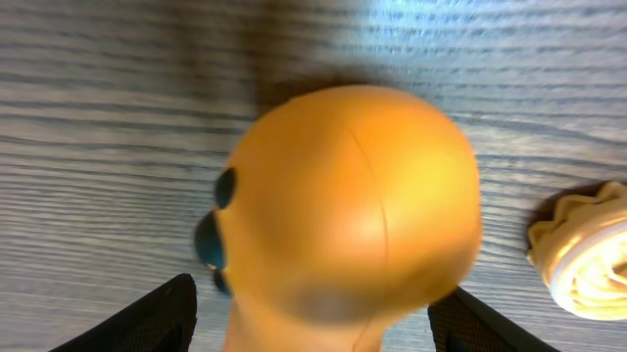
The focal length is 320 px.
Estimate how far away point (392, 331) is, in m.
0.17
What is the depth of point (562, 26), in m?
0.09
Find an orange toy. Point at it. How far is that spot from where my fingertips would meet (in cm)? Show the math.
Where the fingertips would meet: pixel (311, 289), depth ≈ 9.5 cm
Orange toy: pixel (349, 223), depth ≈ 5.7 cm
Ahead = object depth - fingertip depth = 5.7 - 9.5 = -3.8 cm
Right of the fingertips ≈ 0.7 cm
Down from the fingertips ≈ -2.5 cm
Distance = sqrt(ahead^2 + right^2 + down^2) = sqrt((-3.8)^2 + 0.7^2 + (-2.5)^2) = 4.6 cm
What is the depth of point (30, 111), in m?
0.11
